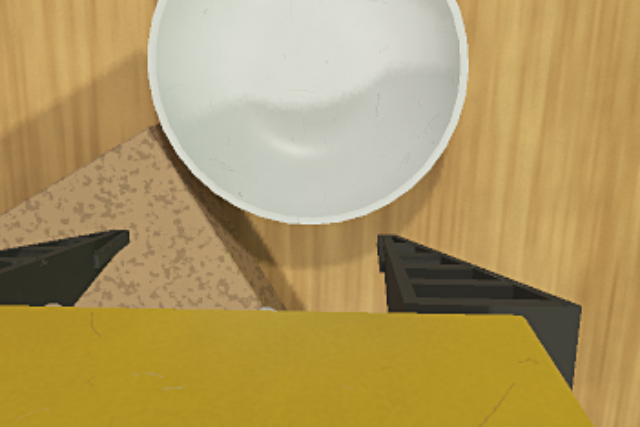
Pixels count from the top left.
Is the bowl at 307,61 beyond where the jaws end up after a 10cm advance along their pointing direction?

Nope.

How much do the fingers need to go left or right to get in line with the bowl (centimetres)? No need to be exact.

My estimate is 1cm to the right.

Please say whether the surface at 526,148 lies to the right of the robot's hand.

Yep.

